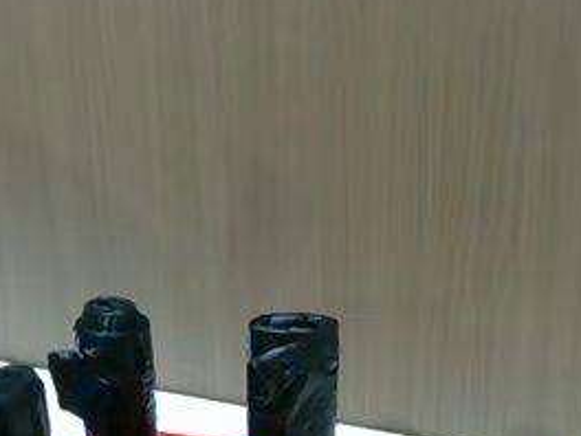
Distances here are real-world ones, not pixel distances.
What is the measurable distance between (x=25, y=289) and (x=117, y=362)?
30.6 cm

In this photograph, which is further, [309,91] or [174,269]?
[174,269]

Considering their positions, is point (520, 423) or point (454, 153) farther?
point (520, 423)

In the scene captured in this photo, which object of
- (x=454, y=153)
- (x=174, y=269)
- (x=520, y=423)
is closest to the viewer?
(x=454, y=153)

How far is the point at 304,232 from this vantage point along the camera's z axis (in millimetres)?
621

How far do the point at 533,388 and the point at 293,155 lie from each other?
23.2 cm

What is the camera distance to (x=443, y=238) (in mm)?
584

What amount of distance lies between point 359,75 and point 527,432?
27.6cm

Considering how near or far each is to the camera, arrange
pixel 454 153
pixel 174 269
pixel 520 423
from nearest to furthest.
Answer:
1. pixel 454 153
2. pixel 520 423
3. pixel 174 269

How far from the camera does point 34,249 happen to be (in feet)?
2.339

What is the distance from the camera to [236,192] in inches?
24.83

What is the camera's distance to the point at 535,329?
0.579 m

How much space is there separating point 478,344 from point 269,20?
26.4 cm

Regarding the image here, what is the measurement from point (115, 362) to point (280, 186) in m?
0.209

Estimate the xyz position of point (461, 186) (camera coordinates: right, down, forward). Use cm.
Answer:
(11.3, -2.1, 56.9)

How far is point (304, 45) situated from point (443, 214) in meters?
0.147

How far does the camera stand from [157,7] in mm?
611

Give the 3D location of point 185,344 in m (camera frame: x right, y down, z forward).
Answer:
(-0.081, 0.099, 0.687)

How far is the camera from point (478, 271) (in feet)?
1.909

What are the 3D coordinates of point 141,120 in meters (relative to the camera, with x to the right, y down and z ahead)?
(-0.108, -0.072, 0.642)

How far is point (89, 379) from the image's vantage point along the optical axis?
0.452 metres

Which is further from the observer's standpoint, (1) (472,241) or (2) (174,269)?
(2) (174,269)

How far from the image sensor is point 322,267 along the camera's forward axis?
0.624m
